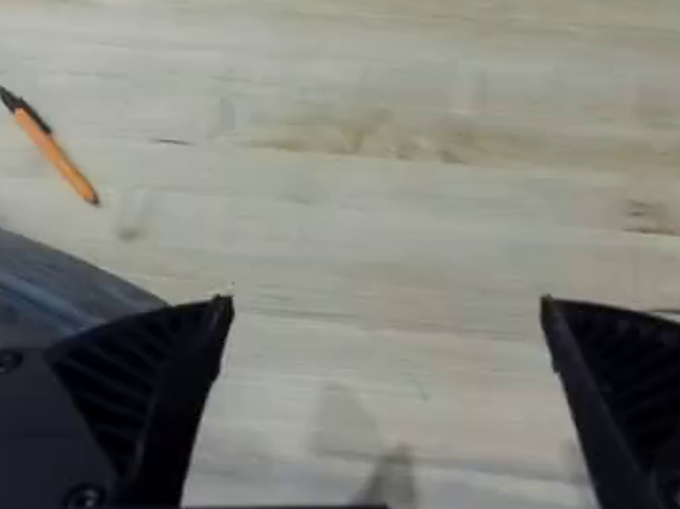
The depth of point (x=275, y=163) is 54.3 cm.
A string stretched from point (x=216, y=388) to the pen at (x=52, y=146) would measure 24.3 cm.
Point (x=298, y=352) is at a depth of 48.0 cm.
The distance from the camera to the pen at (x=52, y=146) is 56.1 cm.
